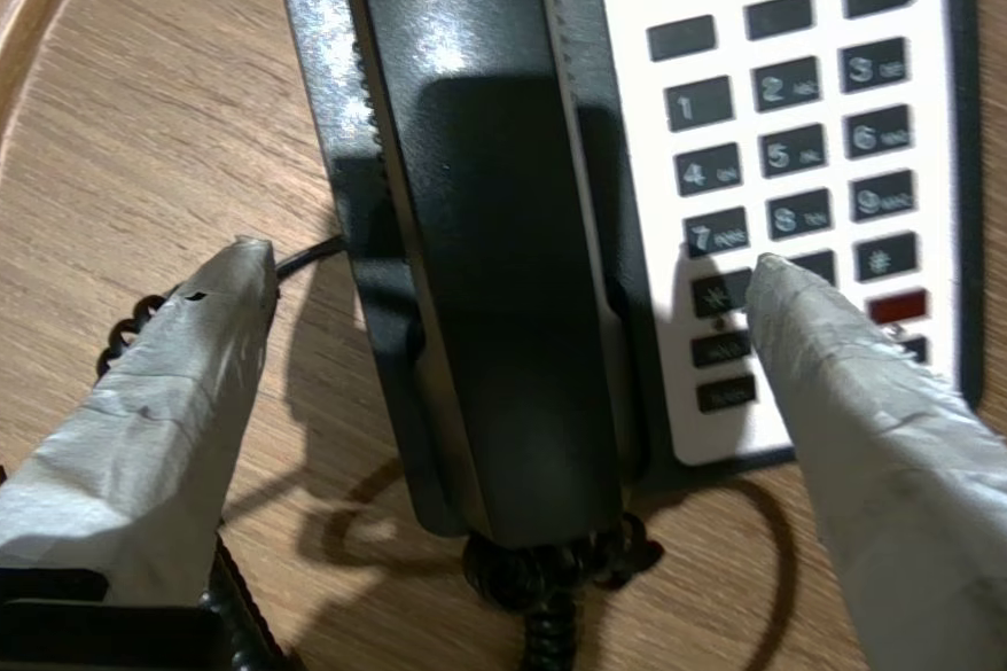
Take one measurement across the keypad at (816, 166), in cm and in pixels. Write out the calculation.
Real size ≈ 7.7 cm
Edges: (629, 175), (957, 160)
Size in pixels = sqrt((957 - 629)^2 + (175 - 160)^2) = 328 px
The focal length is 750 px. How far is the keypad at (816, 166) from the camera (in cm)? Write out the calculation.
Depth = focal length * real size / size in pixels = 750 * 7.7 / 328 = 17.6 cm
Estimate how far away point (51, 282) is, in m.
0.226
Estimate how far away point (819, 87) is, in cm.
17.1
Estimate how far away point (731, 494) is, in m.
0.245
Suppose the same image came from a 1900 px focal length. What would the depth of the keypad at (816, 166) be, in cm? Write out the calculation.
Depth = focal length * real size / size in pixels = 1900 * 7.7 / 328 = 44.6 cm
